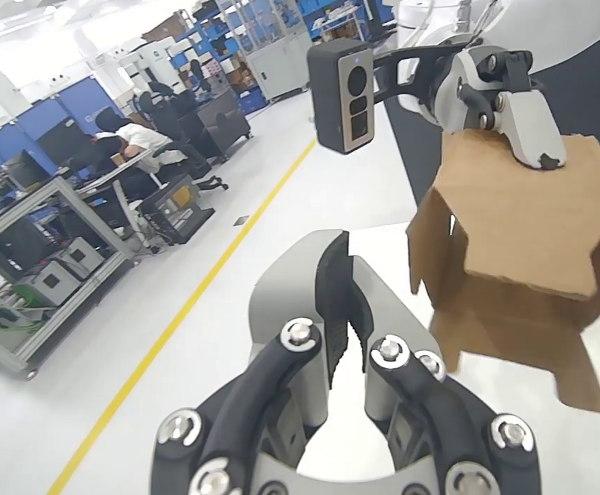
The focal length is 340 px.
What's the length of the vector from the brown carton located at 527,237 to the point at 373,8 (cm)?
My estimate is 782 centimetres.

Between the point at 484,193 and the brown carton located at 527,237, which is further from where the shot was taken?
The point at 484,193 is further.

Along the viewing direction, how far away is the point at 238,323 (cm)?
About 183 centimetres.

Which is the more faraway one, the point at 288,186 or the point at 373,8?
The point at 373,8 is further away.

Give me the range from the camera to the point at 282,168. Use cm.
336 centimetres from the camera.

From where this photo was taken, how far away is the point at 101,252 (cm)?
It's 308 centimetres away.

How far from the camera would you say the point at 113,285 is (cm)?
The point at 113,285 sits about 305 centimetres away.

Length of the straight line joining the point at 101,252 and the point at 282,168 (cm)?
I get 175 centimetres.

